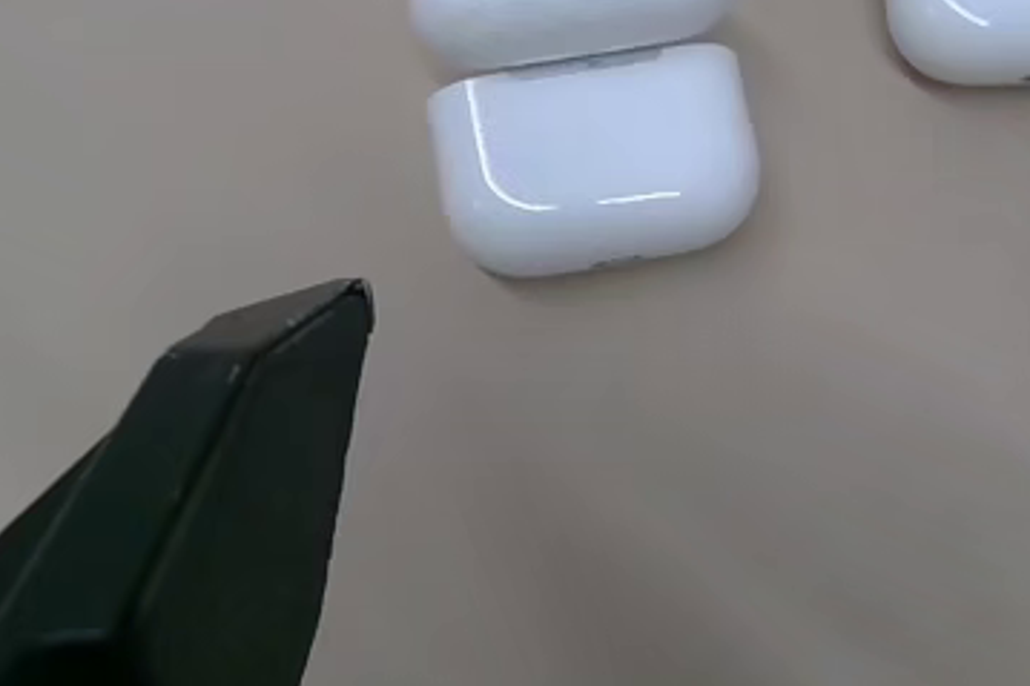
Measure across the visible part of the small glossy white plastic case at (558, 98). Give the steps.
Real size ≈ 4.7 cm
Opposite edges: (430, 117), (737, 73)
Apparent size = √((737 − 430)² + (117 − 73)²) = 310 px
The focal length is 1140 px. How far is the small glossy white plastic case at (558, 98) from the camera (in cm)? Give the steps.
Distance = focal length × real size ÷ apparent size = 1140 × 4.7 ÷ 310 = 17.3 cm
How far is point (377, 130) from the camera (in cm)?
18.2
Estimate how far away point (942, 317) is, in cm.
17.6
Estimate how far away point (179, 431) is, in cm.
6.8
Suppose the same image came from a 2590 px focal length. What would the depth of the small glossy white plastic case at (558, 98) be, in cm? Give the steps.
Distance = focal length × real size ÷ apparent size = 2590 × 4.7 ÷ 310 = 39.3 cm
